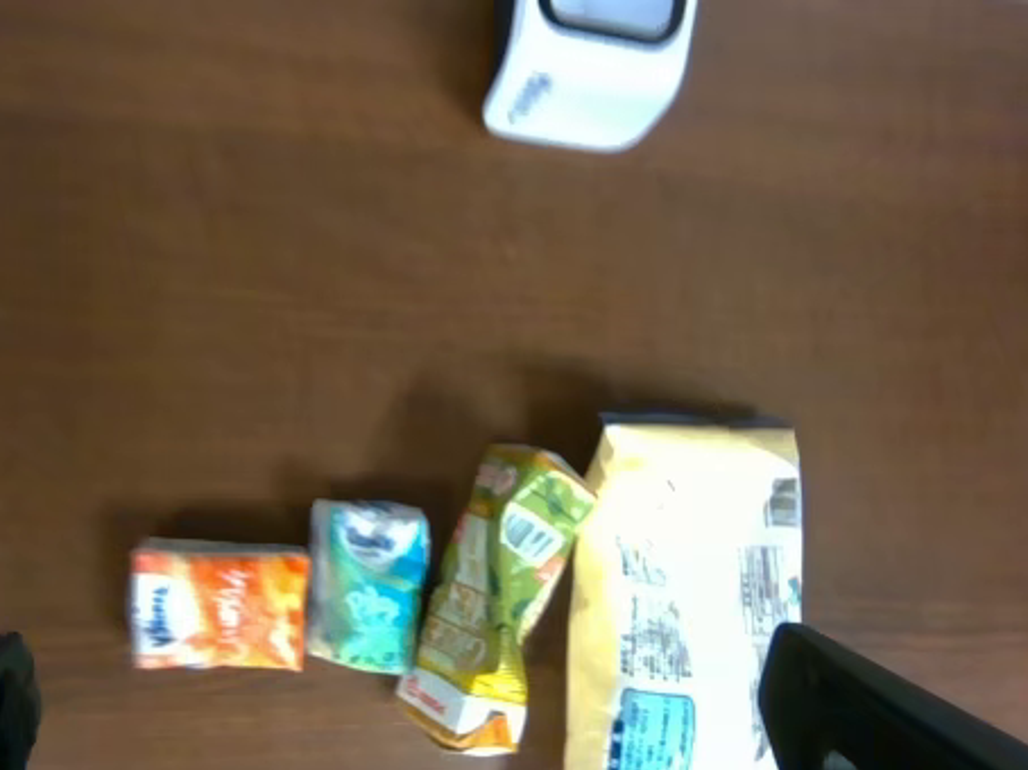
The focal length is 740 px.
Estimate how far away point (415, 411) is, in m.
0.374
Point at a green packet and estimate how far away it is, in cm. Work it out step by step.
Pixel: (530, 501)
Edges: (448, 749), (540, 452)
Size in pixels = √((540 - 448)² + (749 - 452)²) = 311 px
True size ≈ 13.2 cm
Depth = focal length × true size / size in pixels = 740 × 13.2 / 311 = 31.4 cm
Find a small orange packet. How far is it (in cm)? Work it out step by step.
Pixel: (218, 592)
Edges: (131, 603), (301, 605)
Size in pixels = √((301 - 131)² + (605 - 603)²) = 170 px
True size ≈ 7.2 cm
Depth = focal length × true size / size in pixels = 740 × 7.2 / 170 = 31.3 cm
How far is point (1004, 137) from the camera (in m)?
0.473
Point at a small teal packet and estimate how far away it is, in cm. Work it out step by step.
Pixel: (370, 533)
Edges: (364, 668), (371, 503)
Size in pixels = √((371 - 364)² + (668 - 503)²) = 165 px
True size ≈ 7.3 cm
Depth = focal length × true size / size in pixels = 740 × 7.3 / 165 = 32.7 cm
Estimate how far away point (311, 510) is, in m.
0.358
